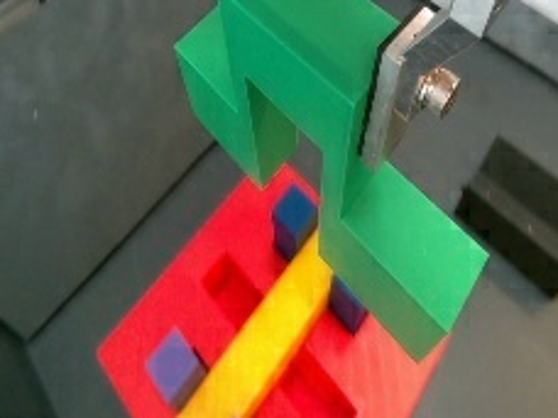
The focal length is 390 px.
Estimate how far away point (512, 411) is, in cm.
36.1
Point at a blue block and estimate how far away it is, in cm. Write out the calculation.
Pixel: (294, 218)
Opposite edges: (275, 244), (308, 199)
Span in the image = √((308 - 275)² + (244 - 199)²) = 56 px
Physical span ≈ 5.2 cm
Depth = focal length · physical span / span in the image = 390 · 5.2 / 56 = 36.2 cm
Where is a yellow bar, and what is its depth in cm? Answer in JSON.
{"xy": [265, 343], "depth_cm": 31.9}
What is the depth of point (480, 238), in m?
0.440
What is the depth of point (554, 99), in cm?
52.6
